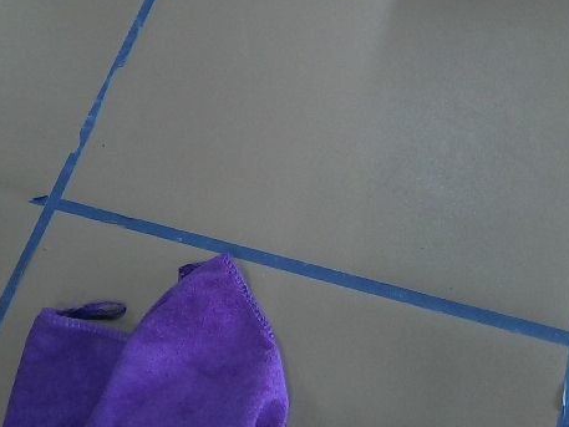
foreground pick, the surface at 534,202 vs the surface at 238,425 - the surface at 238,425
the surface at 283,120 z distance from camera - 46.6 cm
distance camera to the surface at 111,116 - 48.9 cm
the surface at 306,193 distance to camera - 43.8 cm
3D dist the surface at 534,202 to the surface at 238,425 - 25.8 cm
